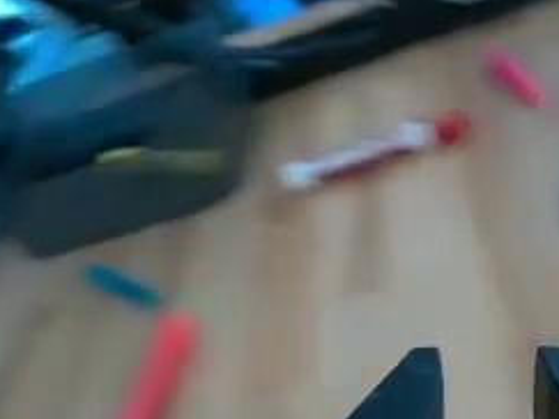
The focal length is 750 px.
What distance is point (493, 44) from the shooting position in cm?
54.8

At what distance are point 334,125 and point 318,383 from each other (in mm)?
249

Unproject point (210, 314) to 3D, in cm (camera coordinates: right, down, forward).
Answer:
(-3.7, 5.9, 43.4)

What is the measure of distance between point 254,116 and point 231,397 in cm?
27.3

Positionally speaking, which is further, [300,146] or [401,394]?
[300,146]

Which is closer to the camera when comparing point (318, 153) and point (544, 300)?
point (544, 300)

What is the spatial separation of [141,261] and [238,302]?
108 mm

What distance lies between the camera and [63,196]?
538 millimetres

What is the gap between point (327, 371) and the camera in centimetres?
35.3

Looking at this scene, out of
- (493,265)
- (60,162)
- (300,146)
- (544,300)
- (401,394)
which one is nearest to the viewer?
(401,394)

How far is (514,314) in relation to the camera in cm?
32.7

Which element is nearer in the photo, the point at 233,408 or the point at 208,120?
the point at 233,408

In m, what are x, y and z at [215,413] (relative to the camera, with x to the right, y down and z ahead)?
(-0.030, 0.098, 0.366)

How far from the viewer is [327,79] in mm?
623

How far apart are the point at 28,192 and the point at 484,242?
0.315 metres

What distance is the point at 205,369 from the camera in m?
0.396

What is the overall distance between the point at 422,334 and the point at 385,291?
4.2 centimetres

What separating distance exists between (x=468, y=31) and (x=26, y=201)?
347mm

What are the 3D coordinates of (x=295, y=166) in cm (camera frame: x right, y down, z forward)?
(1.2, -2.7, 48.9)

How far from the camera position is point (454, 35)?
0.592m

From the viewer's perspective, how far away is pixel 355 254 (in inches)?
16.43

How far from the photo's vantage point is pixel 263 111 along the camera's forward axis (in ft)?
2.053

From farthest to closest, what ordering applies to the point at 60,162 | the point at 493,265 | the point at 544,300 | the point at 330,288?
the point at 60,162 > the point at 330,288 > the point at 493,265 > the point at 544,300
